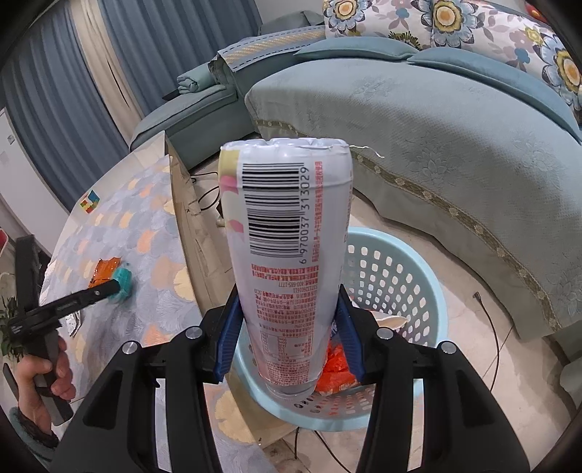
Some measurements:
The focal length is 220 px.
<question>Can you tell how far the light blue laundry basket at x=400, y=277 is from the camera?
a. 93 mm
b. 166 mm
c. 295 mm</question>
<answer>c. 295 mm</answer>
<question>If I'm looking through this camera, how far away is the white plastic bottle at x=287, y=237?
a. 110 mm
b. 71 mm</question>
<answer>b. 71 mm</answer>
<question>If you stretched a string from the teal packet at x=124, y=280 straight to the surface at x=376, y=61, how long would it be?
a. 1971 mm
b. 971 mm
c. 1383 mm
d. 2809 mm</question>
<answer>b. 971 mm</answer>
<question>Estimate how far from the lens the surface at x=337, y=148 is.
a. 45 mm
b. 67 mm
c. 21 mm
d. 30 mm</question>
<answer>b. 67 mm</answer>
